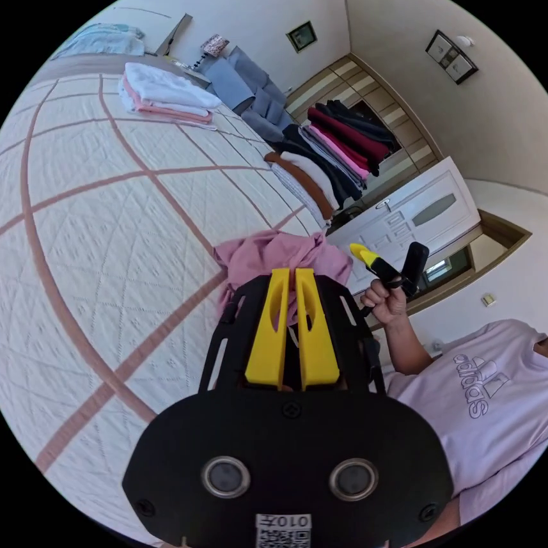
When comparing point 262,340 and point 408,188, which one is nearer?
point 262,340

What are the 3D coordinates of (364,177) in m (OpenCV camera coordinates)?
(0.325, -0.350, 0.542)

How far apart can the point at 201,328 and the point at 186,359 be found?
3.8cm

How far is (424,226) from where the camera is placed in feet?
5.63

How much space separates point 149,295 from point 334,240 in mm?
2386

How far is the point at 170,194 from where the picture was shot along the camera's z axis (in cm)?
22.2

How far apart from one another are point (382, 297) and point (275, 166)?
0.61 m

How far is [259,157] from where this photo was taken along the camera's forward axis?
620mm

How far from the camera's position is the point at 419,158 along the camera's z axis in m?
2.36

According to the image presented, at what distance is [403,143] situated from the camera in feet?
7.77

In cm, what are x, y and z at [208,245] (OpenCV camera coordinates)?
(-9.0, -3.9, 23.7)

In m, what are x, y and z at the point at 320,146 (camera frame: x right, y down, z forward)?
(0.159, -0.449, 0.522)

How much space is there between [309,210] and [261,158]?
291mm

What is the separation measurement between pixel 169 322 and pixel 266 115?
3.41m

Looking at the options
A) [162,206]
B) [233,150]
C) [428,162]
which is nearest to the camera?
[162,206]

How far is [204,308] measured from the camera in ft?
0.63

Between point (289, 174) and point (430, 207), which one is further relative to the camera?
point (430, 207)

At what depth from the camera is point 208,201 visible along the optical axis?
277mm

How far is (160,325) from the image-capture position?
0.15 m

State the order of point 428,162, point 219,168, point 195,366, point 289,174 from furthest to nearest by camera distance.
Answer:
point 428,162 > point 289,174 > point 219,168 > point 195,366

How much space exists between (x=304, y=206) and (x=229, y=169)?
1.156ft

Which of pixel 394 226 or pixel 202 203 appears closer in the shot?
pixel 202 203

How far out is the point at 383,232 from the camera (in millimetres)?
1999
